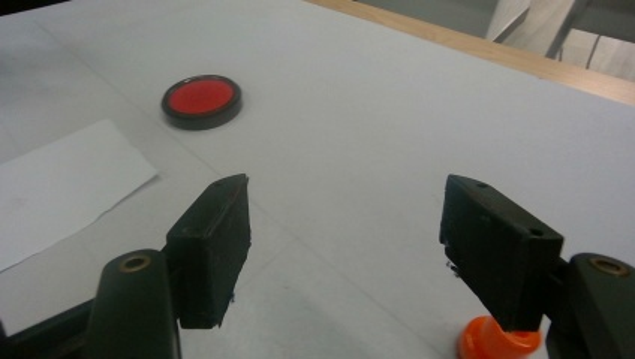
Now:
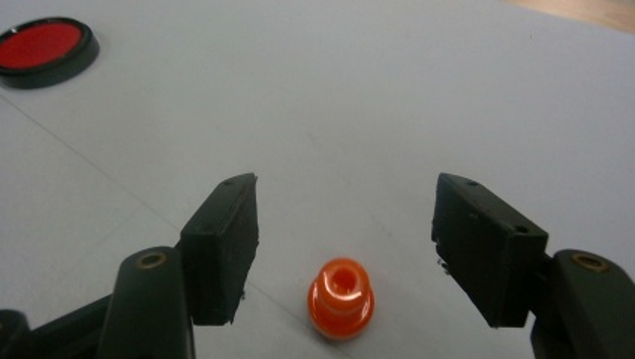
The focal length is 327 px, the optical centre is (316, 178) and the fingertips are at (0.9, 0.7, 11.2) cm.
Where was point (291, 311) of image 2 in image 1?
[439, 350]
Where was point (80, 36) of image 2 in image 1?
[233, 93]
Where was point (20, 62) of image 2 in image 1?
[188, 108]
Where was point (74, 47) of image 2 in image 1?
[228, 101]
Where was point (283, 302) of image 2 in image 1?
[431, 341]
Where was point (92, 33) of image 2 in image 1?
[241, 91]
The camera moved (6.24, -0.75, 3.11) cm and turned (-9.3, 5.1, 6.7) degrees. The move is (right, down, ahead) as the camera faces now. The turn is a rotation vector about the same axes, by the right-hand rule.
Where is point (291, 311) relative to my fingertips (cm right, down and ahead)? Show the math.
In image 1: (439, 350)
Lens distortion: small
With the camera's turn undone = (439, 350) rotated by (9.3, -5.1, -6.7) degrees = (415, 271)
Disparity in x = 415 − 291 = 124 px
Pixels from centre = 415 − 316 = 99 px
Depth = (focal length × move right − pixels from centre × move ahead) ÷ disparity = (327 × 6.24 − 99 × 3.11) ÷ 124 = (2040.48 − 307.89) ÷ 124 = 1732.59 ÷ 124 = 14.0 cm
Right of the camera = (x − centre x) × depth ÷ focal length = (291 − 316) × 14.0 ÷ 327 = -1.1 cm
Down from the camera = (y − centre y) × depth ÷ focal length = (311 − 178) × 14.0 ÷ 327 = 5.7 cm
From the fingertips = (right, down, depth) − fingertips = (-1.1, 5.7, 14.0) − (0.9, 0.7, 11.2) = (-2.0, 5.0, 2.8) cm
If I closed now, would that point be between the fingertips? no
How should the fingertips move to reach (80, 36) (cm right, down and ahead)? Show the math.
In image 1: (233, 93)
Lens distortion: small
With the camera's turn undone = (233, 93) rotated by (9.3, -5.1, -6.7) degrees = (182, 43)
Disparity in x = 182 − 80 = 102 px
Pixels from centre = 182 − 316 = -134 px
Depth = (focal length × move right − pixels from centre × move ahead) ÷ disparity = (327 × 6.24 − (-134) × 3.11) ÷ 102 = (2040.48 − (-416.74)) ÷ 102 = 2457.22 ÷ 102 = 24.1 cm
Right of the camera ≈ -17.7 cm
Down from the camera ≈ -10.6 cm
From the fingertips = (right, down, depth) − fingertips = (-17.7, -10.6, 24.1) − (0.9, 0.7, 11.2) = (-18.6, -11.3, 12.9) cm
If I closed now, would that point be between the fingertips? no
